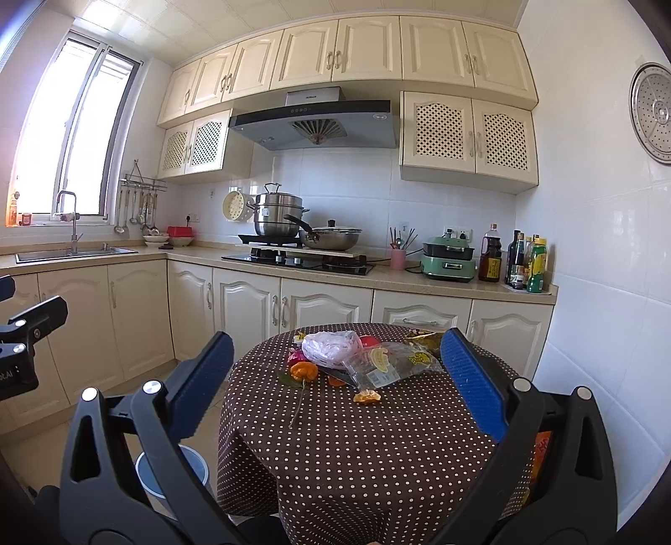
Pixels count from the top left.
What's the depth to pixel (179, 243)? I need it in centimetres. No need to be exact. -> 179
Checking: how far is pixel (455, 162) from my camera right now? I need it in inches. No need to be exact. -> 45
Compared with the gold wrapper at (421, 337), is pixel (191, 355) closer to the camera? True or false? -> False
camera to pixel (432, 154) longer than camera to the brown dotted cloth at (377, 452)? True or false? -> True
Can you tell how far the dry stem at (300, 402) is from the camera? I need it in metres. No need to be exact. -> 0.34
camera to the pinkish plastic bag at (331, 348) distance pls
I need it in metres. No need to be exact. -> 0.42
